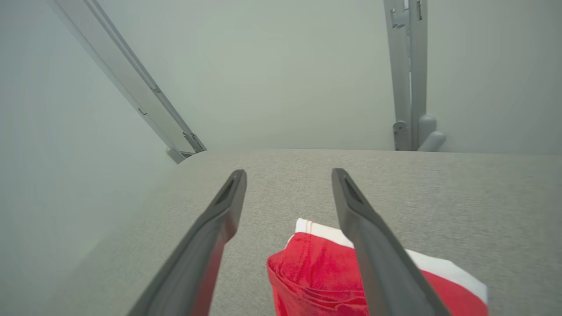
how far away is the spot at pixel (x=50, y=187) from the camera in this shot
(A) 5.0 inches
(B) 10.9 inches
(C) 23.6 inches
C

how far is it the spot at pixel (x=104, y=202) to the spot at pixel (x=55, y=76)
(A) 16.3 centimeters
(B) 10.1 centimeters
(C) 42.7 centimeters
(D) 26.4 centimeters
C

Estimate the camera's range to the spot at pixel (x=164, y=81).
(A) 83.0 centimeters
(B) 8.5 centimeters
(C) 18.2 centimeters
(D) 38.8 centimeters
A

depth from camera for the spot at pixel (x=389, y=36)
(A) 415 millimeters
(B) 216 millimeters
A

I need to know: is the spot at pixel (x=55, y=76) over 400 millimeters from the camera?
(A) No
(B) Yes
B

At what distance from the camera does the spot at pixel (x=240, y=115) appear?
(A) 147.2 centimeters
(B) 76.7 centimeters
B

